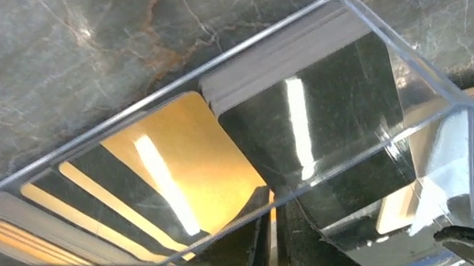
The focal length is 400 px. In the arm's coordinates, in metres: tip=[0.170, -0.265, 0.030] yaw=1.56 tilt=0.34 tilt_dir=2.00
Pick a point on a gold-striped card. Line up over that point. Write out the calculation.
Gold-striped card: pixel (159, 162)
Where the gripper would land: (256, 152)
Offset right in the picture ≈ -0.038 m
Offset up in the picture ≈ 0.010 m (measured parallel to the ground, though from here the point appears below the landing spot)
Picture right, in the arm's axes = (cos(yaw), sin(yaw)) = (cos(1.56), sin(1.56)) = (0.011, 1.000)
Picture up, in the arm's axes = (-sin(yaw), cos(yaw)) = (-1.000, 0.011)
Move = offset right × picture right + offset up × picture up = -0.038 × (0.011, 1.000) + 0.010 × (-1.000, 0.011) = (-0.010, -0.038) m
Target = tip + move = (0.170, -0.265) + (-0.010, -0.038) = (0.160, -0.303) m
Length of the move = √((-0.010)² + (-0.038)²) = 0.039 m
Lined up already (within 0.02 m)? 0.039 ≥ 0.02, so no
